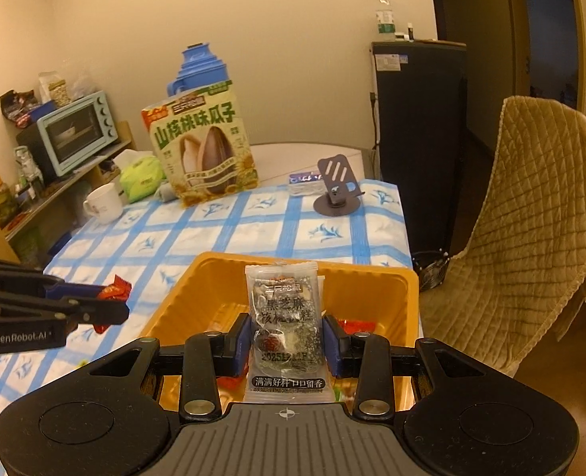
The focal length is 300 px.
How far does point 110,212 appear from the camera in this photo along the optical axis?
2.159 ft

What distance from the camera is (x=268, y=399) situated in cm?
11.4

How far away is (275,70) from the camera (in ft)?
3.550

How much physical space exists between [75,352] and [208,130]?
480mm

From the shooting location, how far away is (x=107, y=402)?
49mm

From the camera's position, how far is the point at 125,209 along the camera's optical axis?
722mm

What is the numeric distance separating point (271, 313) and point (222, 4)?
1.300 meters

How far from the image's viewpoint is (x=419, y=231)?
104.1 cm

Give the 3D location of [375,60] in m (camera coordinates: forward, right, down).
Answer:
(0.745, 0.245, -0.525)

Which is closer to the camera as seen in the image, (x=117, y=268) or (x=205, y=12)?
(x=117, y=268)

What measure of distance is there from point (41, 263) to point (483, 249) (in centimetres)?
174.7

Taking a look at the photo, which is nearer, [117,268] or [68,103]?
[117,268]

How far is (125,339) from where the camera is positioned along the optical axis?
0.359 m

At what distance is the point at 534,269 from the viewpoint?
0.498m

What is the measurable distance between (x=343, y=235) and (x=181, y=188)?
37.1 centimetres

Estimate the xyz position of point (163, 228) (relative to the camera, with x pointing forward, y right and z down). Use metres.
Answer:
(0.596, -0.276, -0.023)

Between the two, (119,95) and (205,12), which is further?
(119,95)

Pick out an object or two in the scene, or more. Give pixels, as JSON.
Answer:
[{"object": "clear sesame-cake pouch", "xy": [283, 317]}]
